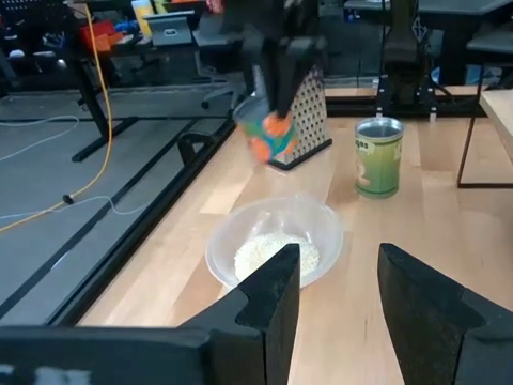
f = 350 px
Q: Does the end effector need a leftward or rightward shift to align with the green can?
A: Right.
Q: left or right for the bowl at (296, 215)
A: Left.
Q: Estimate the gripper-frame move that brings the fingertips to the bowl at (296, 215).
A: Left by 24 millimetres, down by 124 millimetres and forward by 323 millimetres.
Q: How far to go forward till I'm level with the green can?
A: Roughly 399 millimetres.
